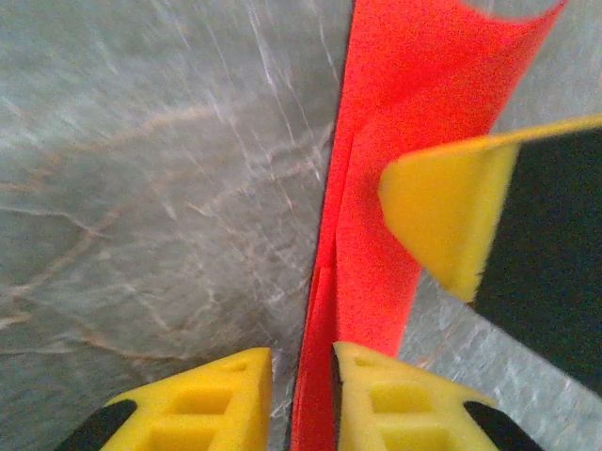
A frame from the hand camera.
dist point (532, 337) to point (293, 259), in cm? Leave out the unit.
5.8

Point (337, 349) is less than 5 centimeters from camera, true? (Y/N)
N

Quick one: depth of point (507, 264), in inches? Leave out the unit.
2.9

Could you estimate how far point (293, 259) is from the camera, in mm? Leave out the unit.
103

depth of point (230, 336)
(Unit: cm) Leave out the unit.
9.4

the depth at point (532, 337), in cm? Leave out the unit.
7.4

